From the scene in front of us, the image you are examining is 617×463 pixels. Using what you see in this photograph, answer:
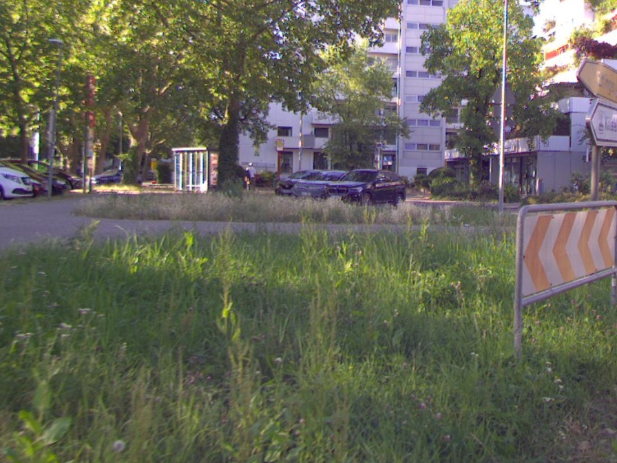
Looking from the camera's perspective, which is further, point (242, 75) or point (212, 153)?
point (212, 153)

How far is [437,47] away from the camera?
44.4 meters

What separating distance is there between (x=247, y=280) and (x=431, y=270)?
66.8 inches

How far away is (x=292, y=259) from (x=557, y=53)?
201ft

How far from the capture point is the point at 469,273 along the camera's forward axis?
6.65 m

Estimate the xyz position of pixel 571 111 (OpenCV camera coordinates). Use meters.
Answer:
(18.82, -8.19, 46.32)

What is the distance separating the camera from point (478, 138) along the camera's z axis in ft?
143

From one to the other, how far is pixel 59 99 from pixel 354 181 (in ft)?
48.7

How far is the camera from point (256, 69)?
33542mm

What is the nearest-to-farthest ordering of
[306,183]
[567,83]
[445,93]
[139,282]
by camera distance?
[139,282]
[306,183]
[445,93]
[567,83]

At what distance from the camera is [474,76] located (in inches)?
1751

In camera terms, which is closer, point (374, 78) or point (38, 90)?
point (38, 90)

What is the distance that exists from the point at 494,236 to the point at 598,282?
21.4 ft

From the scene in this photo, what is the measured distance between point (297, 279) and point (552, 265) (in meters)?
2.30

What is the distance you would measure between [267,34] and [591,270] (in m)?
26.4

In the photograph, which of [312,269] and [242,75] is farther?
[242,75]

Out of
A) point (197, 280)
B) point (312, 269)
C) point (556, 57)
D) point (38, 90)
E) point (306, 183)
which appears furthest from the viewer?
point (556, 57)

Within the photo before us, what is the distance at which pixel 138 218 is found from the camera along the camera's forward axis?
18265mm

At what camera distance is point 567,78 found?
164ft

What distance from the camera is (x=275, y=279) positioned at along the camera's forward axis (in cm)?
636

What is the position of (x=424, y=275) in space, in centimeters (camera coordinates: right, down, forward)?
(109, 40, 632)

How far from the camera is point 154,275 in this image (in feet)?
19.1

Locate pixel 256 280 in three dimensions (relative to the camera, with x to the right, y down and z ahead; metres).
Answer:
(-0.41, 0.39, 6.01)
